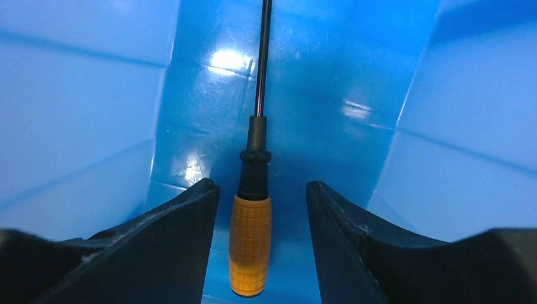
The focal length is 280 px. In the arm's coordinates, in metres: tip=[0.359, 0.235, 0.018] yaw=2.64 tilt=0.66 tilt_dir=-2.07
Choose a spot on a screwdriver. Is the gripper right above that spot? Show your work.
Screwdriver: pixel (250, 244)
Spot straight below the gripper: (260, 185)
Gap right in the image ≈ -0.005 m
Gap up in the image ≈ -0.027 m
Image right, in the arm's axes = (cos(yaw), sin(yaw)) = (cos(2.64), sin(2.64)) = (-0.877, 0.481)
Image up, in the arm's axes = (-sin(yaw), cos(yaw)) = (-0.481, -0.877)
Move = gap right × image right + gap up × image up = -0.005 × (-0.877, 0.481) + (-0.027) × (-0.481, -0.877) = (0.017, 0.021) m
Goal = tip + move = (0.359, 0.235) + (0.017, 0.021) = (0.376, 0.256) m
Distance to move = √(0.017² + 0.021²) = 0.027 m
Lined up (within 0.02 m)? 0.027 ≥ 0.02, so no
